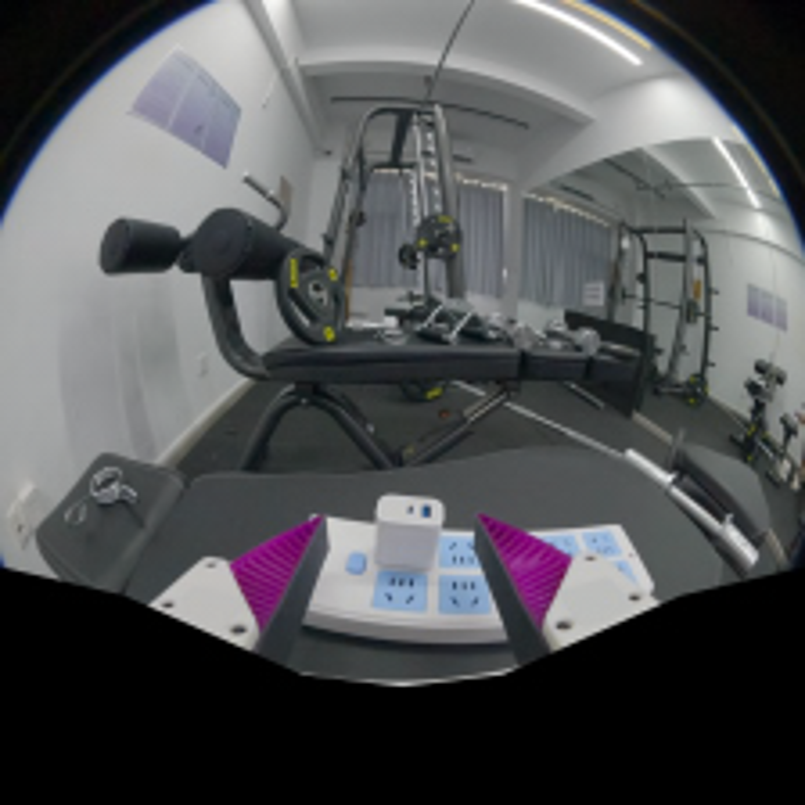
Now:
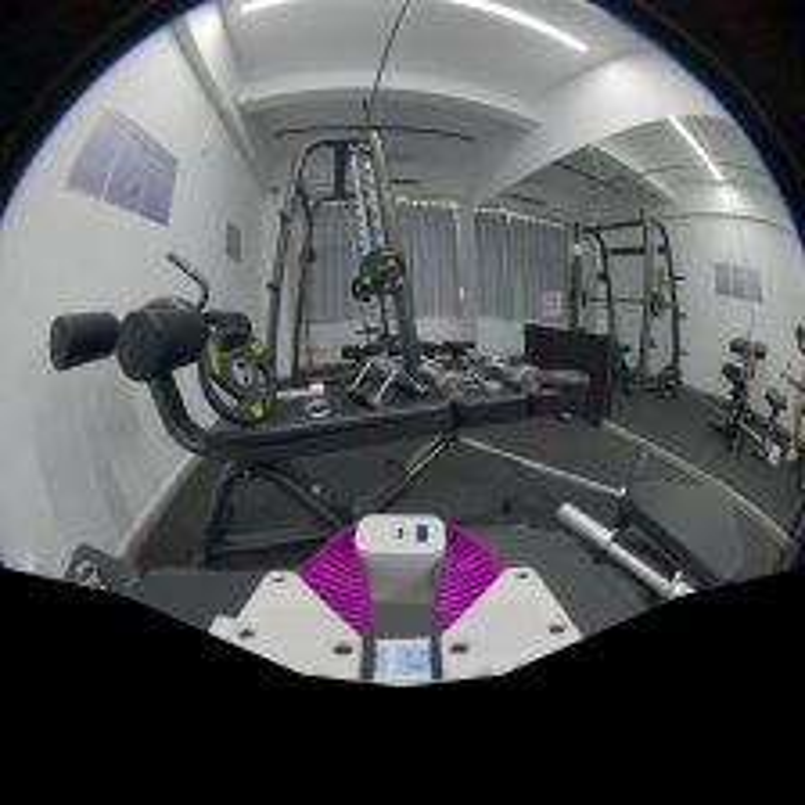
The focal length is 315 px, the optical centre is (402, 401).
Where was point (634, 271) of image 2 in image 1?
[673, 276]
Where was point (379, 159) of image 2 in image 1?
[440, 131]
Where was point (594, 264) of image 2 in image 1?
[635, 264]
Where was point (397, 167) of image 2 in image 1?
[452, 143]
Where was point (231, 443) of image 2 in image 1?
[300, 361]
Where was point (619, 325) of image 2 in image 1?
[654, 326]
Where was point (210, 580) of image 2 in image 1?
[286, 479]
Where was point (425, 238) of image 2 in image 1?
[474, 216]
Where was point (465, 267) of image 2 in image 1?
[510, 249]
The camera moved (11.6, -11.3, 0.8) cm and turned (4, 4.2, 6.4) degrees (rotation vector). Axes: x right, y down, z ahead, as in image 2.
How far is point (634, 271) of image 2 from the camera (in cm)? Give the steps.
Same point in image 1: (673, 276)
Lens distortion: too large to triangulate
Depth ≈ 355.0 cm
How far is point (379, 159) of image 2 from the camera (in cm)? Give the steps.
Same point in image 1: (440, 131)
Lens distortion: too large to triangulate
Depth ≈ 172.6 cm
